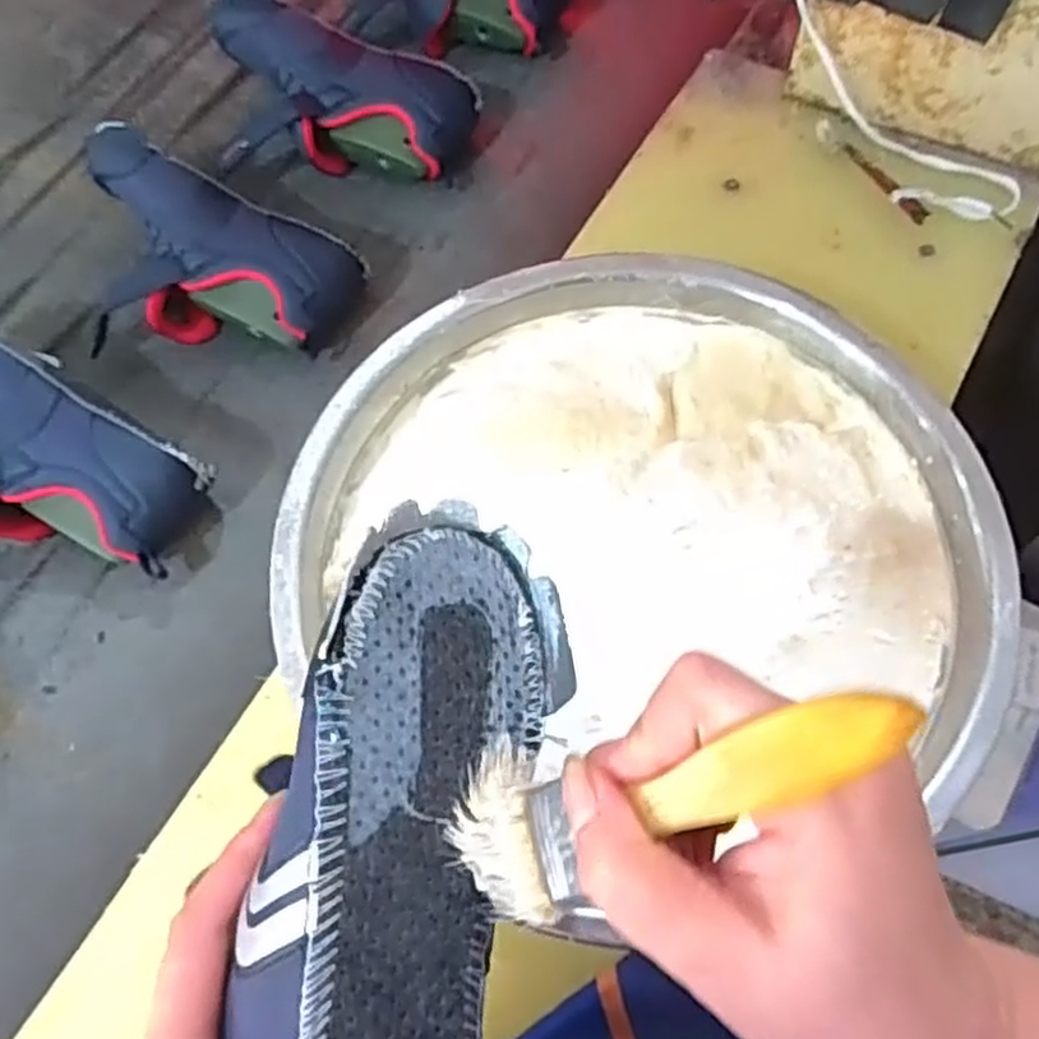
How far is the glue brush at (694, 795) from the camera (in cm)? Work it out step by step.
Edge pixels: (452, 810), (909, 746)
Real size across the line of sight: about 11.6 cm
Apparent size = sqrt((909 - 452)^2 + (810 - 746)^2) = 461 px
Focal length: about 880 px
Depth = focal length * real size / apparent size = 880 * 11.6 / 461 = 22.1 cm
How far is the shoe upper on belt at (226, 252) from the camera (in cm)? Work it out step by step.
Edge pixels: (108, 291), (364, 291)
Real size across the line of sight: about 18.3 cm
Apparent size = 364 - 108 = 256 px
Depth = focal length * real size / apparent size = 880 * 18.3 / 256 = 62.9 cm
